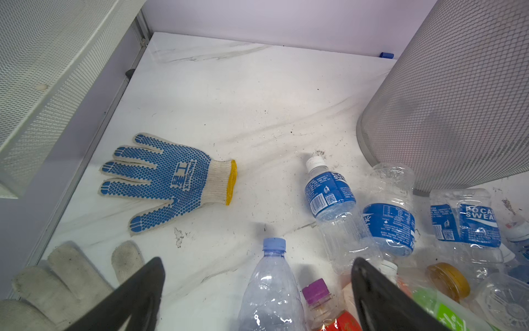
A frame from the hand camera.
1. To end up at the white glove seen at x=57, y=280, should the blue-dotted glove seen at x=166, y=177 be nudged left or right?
left
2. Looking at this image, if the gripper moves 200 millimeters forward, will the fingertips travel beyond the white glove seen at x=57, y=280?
yes
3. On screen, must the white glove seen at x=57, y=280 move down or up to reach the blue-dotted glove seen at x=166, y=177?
up
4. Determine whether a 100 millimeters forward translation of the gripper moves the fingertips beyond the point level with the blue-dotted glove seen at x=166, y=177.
no
